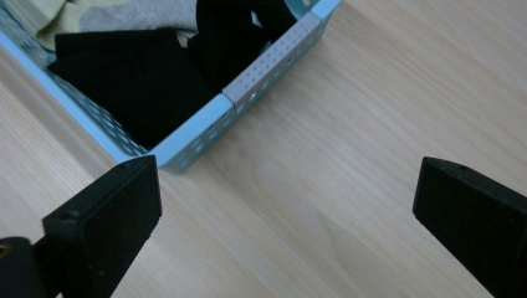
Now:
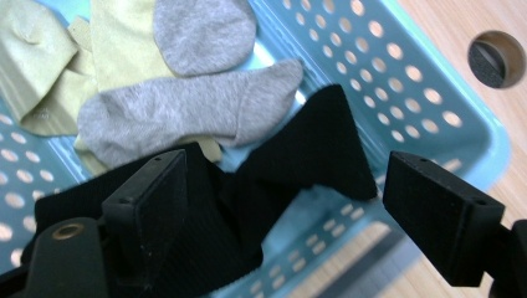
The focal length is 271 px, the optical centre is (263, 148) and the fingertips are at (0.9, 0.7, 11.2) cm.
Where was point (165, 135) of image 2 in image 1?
[146, 26]
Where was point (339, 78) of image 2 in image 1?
out of view
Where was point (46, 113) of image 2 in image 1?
[54, 36]
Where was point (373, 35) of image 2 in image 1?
out of view
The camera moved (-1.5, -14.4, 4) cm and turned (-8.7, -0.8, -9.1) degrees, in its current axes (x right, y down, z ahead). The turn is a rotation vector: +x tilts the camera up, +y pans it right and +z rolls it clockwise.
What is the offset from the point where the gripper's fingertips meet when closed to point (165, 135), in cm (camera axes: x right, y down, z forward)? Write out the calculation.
In image 1: (146, 26)
Lens distortion: small
Without the rotation = (146, 26) rotated by (8.7, 0.8, 9.1) degrees = (166, -45)
Disparity in y = -45 - 135 = -180 px
Pixels from centre = -45 - 148 = -193 px
Depth = (focal length * move down - pixels from centre * move ahead) / disparity = (271 * (-14.4) - (-193) * 4) / (-180) = (-3902.4 - (-772)) / (-180) = -3130.4 / (-180) = 17.4 cm
Right of the camera = (x - centre x) * depth / focal length = (165 - 263) * 17.4 / 271 = -6.3 cm
Down from the camera = (y - centre y) * depth / focal length = (135 - 148) * 17.4 / 271 = -0.8 cm
From the fingertips = (right, down, depth) - fingertips = (-6.3, -0.8, 17.4) - (0.9, 0.7, 11.2) = (-7.2, -1.5, 6.2) cm
Between the fingers? no
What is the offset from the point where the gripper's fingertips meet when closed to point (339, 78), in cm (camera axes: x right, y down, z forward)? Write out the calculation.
In image 1: out of view, so can't triangulate
Depth by eye ≈ 19.3 cm
Right of the camera = (x - centre x) * depth / focal length = (339 - 263) * 19.3 / 271 = 5.4 cm
Down from the camera = (y - centre y) * depth / focal length = (78 - 148) * 19.3 / 271 = -5.0 cm
From the fingertips = (right, down, depth) - fingertips = (5.4, -5.0, 19.3) - (0.9, 0.7, 11.2) = (4.5, -5.7, 8.1) cm
Between the fingers? no
